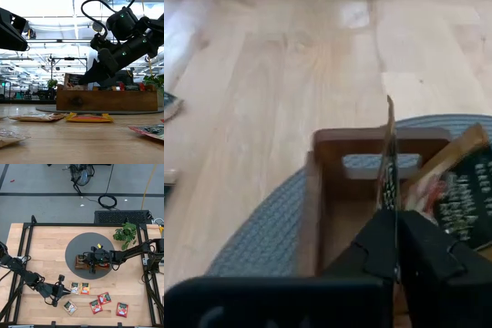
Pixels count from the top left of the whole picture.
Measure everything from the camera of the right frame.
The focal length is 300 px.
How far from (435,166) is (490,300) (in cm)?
9.4

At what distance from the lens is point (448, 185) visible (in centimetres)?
11.8

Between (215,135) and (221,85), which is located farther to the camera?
(221,85)

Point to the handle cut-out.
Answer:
[376, 164]

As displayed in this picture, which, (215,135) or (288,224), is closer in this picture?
(288,224)

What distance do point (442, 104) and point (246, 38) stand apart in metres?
0.224

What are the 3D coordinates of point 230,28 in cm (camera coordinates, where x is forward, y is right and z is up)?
(35.1, -10.9, 15.4)

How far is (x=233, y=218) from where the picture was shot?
0.194 metres

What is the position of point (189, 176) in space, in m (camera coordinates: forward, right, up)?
(0.217, -0.094, -0.009)

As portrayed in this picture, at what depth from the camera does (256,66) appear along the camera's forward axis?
0.983ft

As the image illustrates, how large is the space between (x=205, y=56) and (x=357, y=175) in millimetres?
230

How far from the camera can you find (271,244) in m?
0.180

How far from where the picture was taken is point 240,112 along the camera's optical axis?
257mm

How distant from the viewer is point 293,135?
237mm

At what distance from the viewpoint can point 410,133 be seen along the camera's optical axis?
0.144m

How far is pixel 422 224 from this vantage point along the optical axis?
0.084 metres

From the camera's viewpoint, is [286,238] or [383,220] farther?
[286,238]

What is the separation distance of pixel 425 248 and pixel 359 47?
0.283 m
